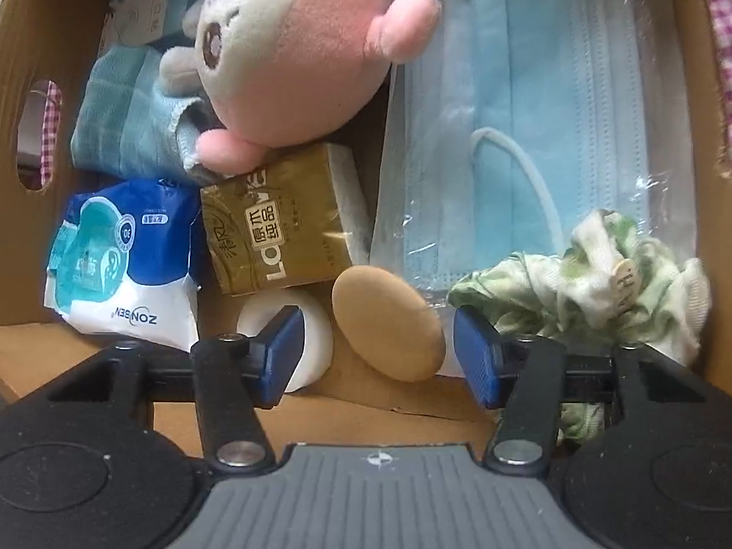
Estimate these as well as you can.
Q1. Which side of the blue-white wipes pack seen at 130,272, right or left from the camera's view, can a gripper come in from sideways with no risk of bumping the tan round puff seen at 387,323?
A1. left

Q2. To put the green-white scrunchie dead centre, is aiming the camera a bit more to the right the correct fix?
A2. yes

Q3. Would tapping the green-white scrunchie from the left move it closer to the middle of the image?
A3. no

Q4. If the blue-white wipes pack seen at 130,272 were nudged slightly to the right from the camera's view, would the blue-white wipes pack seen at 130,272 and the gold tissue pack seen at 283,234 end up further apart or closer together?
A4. closer together

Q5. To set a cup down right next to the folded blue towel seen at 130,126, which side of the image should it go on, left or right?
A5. left

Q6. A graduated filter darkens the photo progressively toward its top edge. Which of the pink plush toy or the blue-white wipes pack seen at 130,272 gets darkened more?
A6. the pink plush toy

